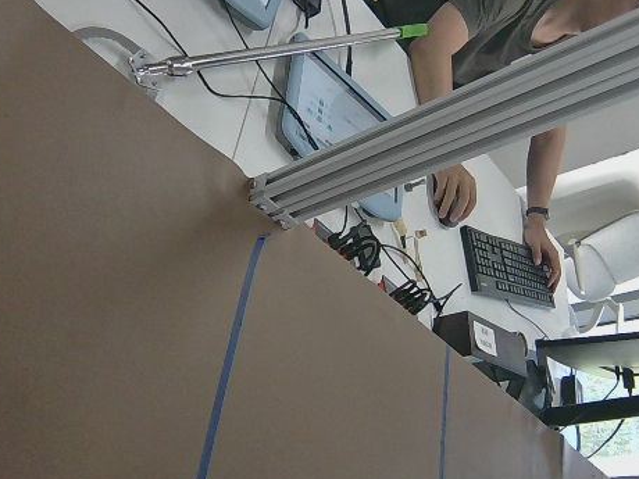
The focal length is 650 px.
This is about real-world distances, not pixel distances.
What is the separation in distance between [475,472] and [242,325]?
48.2cm

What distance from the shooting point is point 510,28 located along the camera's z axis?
1521 millimetres

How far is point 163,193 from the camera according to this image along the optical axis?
0.610m

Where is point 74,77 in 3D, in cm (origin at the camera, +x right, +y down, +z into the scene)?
(-21.6, -14.3, 56.5)

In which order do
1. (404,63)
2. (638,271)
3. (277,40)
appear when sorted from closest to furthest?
(277,40)
(404,63)
(638,271)

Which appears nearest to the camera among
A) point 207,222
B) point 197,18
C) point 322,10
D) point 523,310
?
point 207,222

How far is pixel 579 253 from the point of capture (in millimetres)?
2492

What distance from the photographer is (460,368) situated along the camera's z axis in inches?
38.48

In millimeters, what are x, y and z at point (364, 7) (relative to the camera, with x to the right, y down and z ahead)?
(91, -469, 1301)

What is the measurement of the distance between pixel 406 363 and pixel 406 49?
799mm

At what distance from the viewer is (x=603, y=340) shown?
1.081m

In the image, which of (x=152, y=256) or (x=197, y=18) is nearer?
(x=152, y=256)

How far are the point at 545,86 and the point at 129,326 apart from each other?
1.297 feet

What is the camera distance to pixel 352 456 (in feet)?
2.380

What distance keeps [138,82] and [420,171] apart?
357mm

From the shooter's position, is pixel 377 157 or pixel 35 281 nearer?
pixel 35 281

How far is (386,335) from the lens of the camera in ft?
2.776

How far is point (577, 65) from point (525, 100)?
4.9cm

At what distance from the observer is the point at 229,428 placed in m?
0.598

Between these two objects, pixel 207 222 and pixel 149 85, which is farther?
pixel 149 85

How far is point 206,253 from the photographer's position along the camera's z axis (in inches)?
24.91

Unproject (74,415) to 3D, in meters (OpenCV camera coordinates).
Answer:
(-0.184, 0.132, 0.484)

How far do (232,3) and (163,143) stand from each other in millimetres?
373
